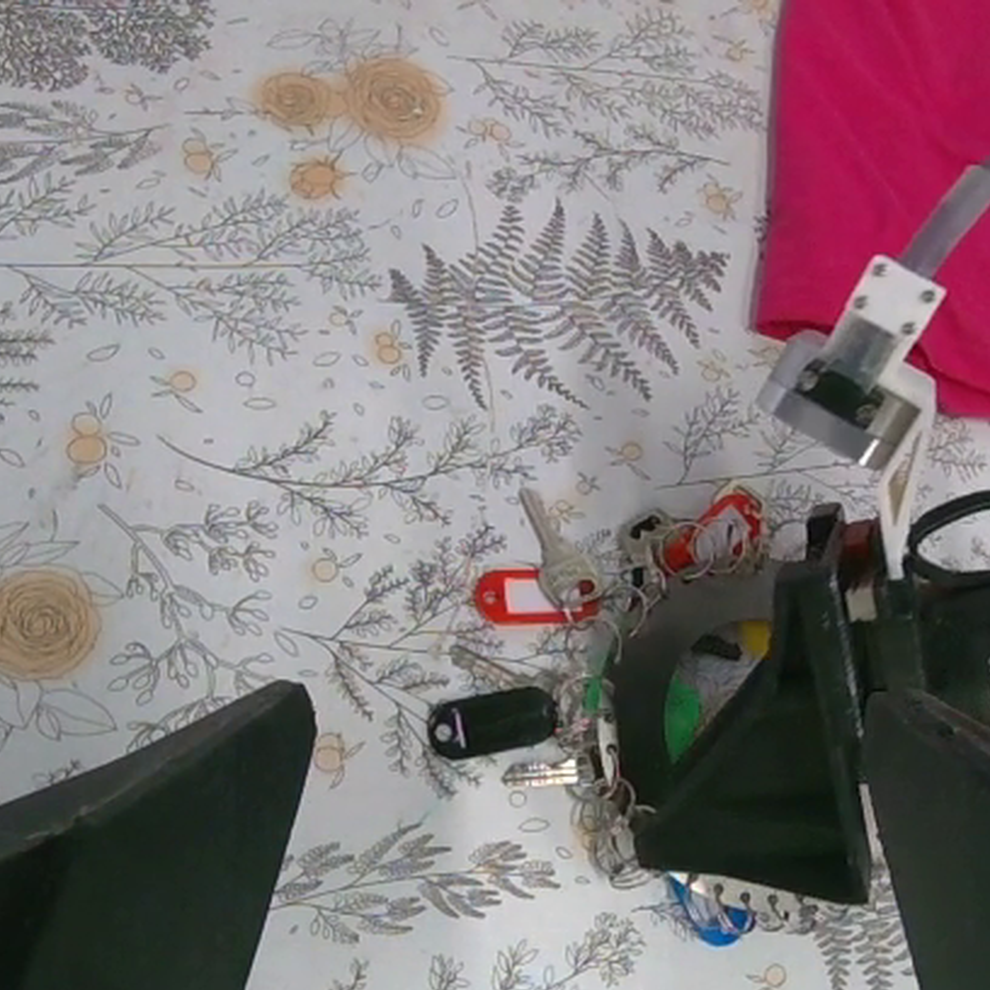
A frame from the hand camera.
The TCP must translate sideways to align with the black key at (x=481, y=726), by 4 centimetres left.
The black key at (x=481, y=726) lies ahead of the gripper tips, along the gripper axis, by 10 centimetres.
